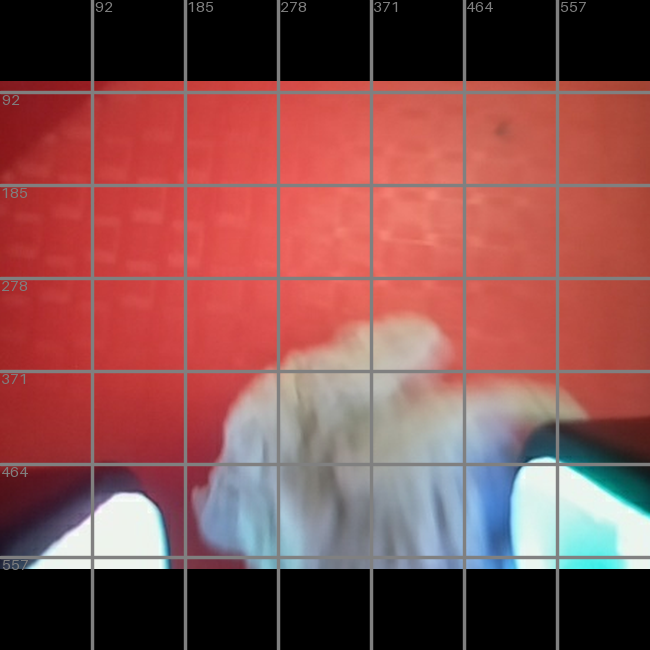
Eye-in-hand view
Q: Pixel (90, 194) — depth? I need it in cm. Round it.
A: Roughly 11 centimeters
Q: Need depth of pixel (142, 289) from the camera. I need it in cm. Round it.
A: Roughly 11 centimeters
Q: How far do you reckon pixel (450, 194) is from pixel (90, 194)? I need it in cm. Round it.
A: Roughly 9 centimeters
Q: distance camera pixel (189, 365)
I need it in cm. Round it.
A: Roughly 11 centimeters
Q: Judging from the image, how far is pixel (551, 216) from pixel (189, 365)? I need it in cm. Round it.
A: Roughly 9 centimeters
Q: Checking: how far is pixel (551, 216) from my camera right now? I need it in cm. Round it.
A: Roughly 11 centimeters
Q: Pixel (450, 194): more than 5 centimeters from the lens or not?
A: Yes
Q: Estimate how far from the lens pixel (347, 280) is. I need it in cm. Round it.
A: Roughly 11 centimeters
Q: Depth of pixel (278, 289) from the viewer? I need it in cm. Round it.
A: Roughly 11 centimeters
